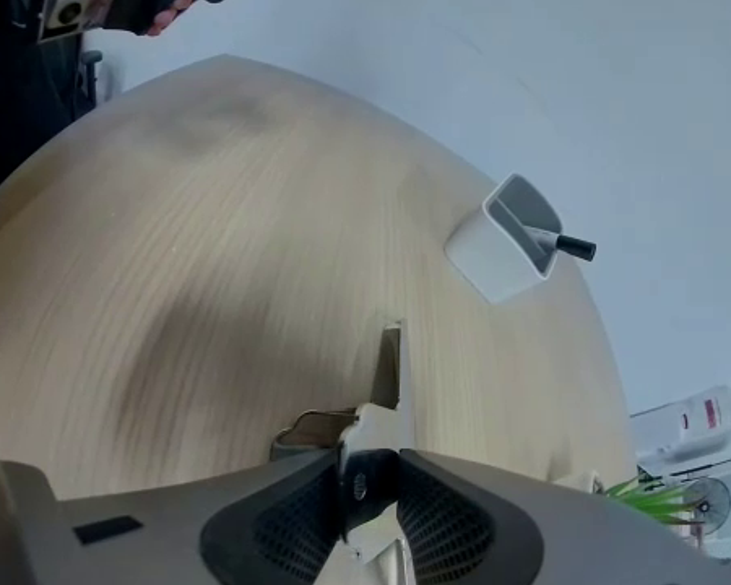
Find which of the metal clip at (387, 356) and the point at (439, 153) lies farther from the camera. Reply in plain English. Between the metal clip at (387, 356) and the point at (439, 153), the more distant from the lens is the point at (439, 153).
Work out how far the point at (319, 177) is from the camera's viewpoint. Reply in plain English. The depth of the point at (319, 177) is 8.9 inches.
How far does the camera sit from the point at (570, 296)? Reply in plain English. The picture puts the point at (570, 296) at a depth of 16.1 inches.
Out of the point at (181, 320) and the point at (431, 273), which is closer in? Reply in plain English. Of the point at (181, 320) and the point at (431, 273), the camera is closer to the point at (181, 320).
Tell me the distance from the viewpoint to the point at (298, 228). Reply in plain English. Seen from the camera, the point at (298, 228) lies at a depth of 7.1 inches.
